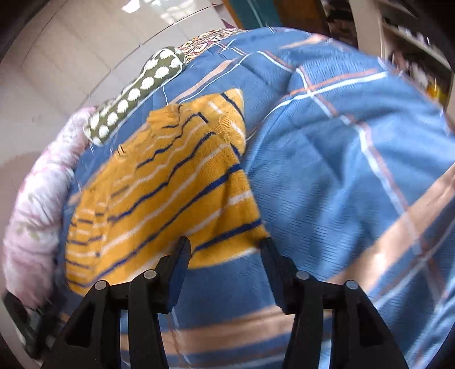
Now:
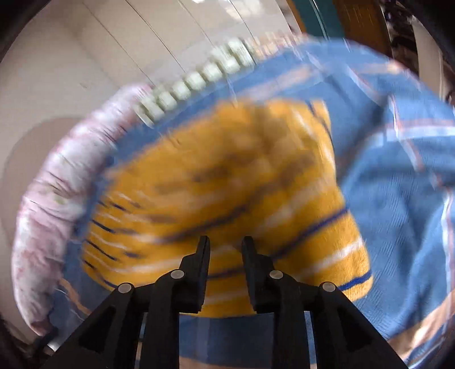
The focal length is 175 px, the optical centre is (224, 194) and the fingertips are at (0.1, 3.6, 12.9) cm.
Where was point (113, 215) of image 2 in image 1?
[82, 229]
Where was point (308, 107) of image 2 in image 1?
[221, 92]
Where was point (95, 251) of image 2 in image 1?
[75, 268]
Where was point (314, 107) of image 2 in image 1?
[226, 91]
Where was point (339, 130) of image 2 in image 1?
[252, 105]
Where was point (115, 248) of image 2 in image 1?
[89, 257]
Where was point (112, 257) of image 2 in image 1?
[88, 266]
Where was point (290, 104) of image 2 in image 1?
[208, 93]
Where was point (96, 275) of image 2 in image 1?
[81, 288]
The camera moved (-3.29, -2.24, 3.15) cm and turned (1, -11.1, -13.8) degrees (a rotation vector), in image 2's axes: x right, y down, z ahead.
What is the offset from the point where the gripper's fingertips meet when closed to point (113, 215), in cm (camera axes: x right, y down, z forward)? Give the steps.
Same point in image 1: (82, 229)
Lens distortion: too large to triangulate
Estimated depth ≈ 24.2 cm
Right of the camera ≈ -18.2 cm
Down from the camera ≈ 3.3 cm
Offset = (right, down, depth) - fingertips = (-18.2, 3.3, 24.2) - (0.1, 3.6, 12.9) = (-18.3, -0.3, 11.3) cm
Between the fingers? no
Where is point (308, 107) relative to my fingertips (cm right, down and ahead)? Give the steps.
Same point in image 1: (221, 92)
Lens distortion: too large to triangulate
Estimated depth ≈ 18.3 cm
Right of the camera ≈ 10.6 cm
Down from the camera ≈ -11.1 cm
Offset = (right, down, depth) - fingertips = (10.6, -11.1, 18.3) - (0.1, 3.6, 12.9) = (10.5, -14.7, 5.4) cm
Between the fingers? no
